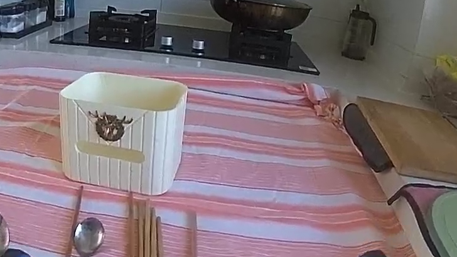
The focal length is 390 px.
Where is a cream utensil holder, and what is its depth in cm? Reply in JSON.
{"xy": [121, 125], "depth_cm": 48.0}
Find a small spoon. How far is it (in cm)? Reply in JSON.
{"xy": [90, 234], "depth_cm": 41.1}
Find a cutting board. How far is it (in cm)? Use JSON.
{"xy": [420, 142], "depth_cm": 59.0}
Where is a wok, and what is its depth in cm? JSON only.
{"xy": [257, 7], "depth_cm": 100.1}
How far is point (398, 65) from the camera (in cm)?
99.9
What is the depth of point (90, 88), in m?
0.578
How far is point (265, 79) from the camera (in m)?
0.899
